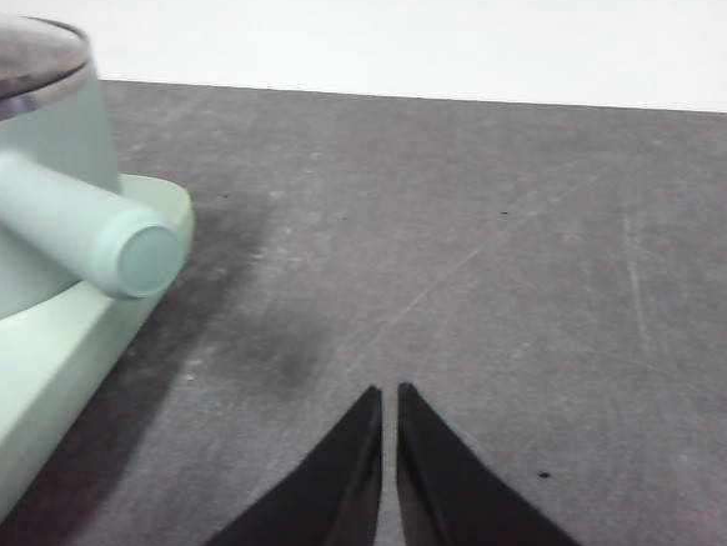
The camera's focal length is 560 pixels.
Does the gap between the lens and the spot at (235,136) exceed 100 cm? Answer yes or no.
No
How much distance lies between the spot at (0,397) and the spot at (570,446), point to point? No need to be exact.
My estimate is 23 cm.
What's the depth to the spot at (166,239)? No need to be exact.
Approximately 19 cm.
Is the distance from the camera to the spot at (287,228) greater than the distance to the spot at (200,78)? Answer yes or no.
No
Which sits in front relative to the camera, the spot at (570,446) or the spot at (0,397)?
I'd say the spot at (0,397).
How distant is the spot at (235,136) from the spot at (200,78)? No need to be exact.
About 19 cm.
